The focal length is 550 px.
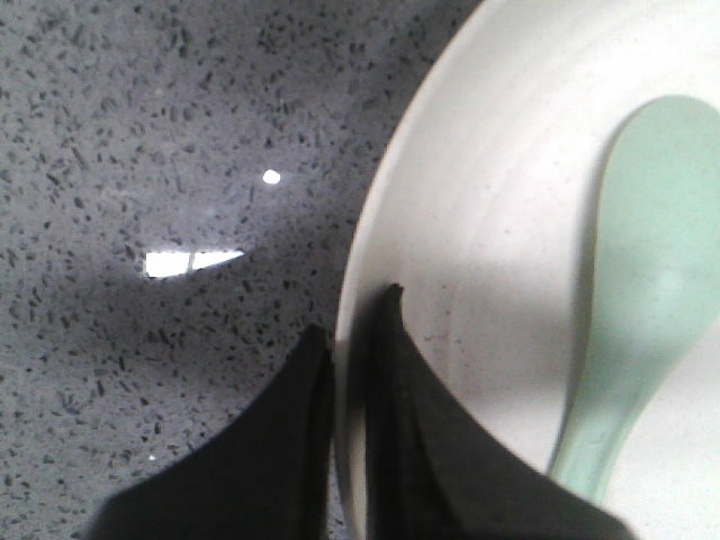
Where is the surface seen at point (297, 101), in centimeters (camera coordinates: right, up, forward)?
(-1.5, 3.4, 13.0)

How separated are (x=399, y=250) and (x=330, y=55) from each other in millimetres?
48

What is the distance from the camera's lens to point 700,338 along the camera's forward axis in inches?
5.74

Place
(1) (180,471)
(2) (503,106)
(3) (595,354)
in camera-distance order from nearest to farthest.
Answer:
(1) (180,471) < (2) (503,106) < (3) (595,354)

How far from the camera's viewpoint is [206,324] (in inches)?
5.38

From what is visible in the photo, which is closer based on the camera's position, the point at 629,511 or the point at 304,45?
the point at 304,45

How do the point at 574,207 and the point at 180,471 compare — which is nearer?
the point at 180,471

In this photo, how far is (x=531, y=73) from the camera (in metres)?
0.13

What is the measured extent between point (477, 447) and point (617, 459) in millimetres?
98

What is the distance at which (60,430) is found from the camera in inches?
5.47

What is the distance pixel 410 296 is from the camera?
5.34 inches

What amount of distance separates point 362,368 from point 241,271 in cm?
3.9

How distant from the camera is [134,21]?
4.97 inches

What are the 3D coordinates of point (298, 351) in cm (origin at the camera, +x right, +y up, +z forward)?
(-1.2, -2.1, 10.6)

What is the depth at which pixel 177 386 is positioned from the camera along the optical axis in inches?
5.46

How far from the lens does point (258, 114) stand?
13.0cm

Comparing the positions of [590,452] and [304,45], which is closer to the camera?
[304,45]

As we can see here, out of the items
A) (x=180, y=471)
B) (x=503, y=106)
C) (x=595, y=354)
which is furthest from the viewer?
(x=595, y=354)

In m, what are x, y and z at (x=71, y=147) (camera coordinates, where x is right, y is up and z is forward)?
(-0.067, 0.023, 0.129)

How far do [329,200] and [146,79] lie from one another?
5.0 cm

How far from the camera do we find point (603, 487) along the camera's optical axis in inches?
6.00

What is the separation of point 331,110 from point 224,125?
25mm

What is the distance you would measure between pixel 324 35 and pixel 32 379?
10.9 cm
